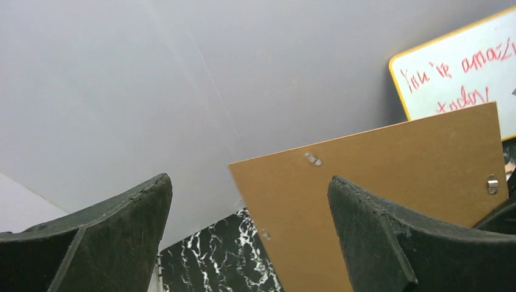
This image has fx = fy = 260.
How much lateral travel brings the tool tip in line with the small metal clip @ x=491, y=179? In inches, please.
right by 9.7
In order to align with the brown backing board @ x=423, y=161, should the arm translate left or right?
right
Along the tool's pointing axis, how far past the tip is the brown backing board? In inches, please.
3.4
